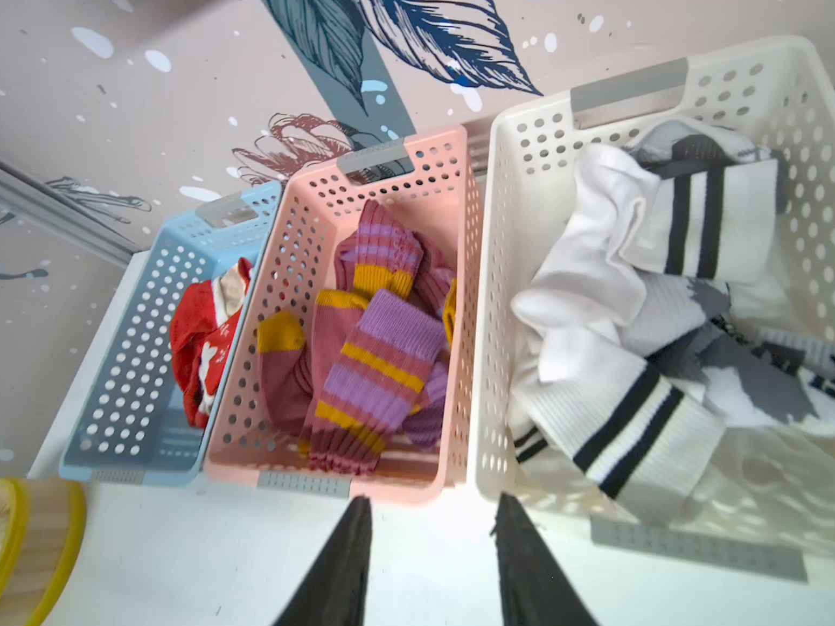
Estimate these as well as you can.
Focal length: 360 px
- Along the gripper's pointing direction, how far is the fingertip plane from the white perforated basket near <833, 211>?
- 14.2 centimeters in the pointing direction.
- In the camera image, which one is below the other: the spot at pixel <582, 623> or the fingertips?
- In the camera image, the spot at pixel <582, 623> is below the fingertips.
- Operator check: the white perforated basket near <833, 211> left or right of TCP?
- Hmm, right.
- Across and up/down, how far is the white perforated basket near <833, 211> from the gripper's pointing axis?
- It's 22.4 centimeters to the right and 4.2 centimeters up.
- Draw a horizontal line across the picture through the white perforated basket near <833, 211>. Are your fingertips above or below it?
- In the picture, the fingertips are below the white perforated basket near <833, 211>.
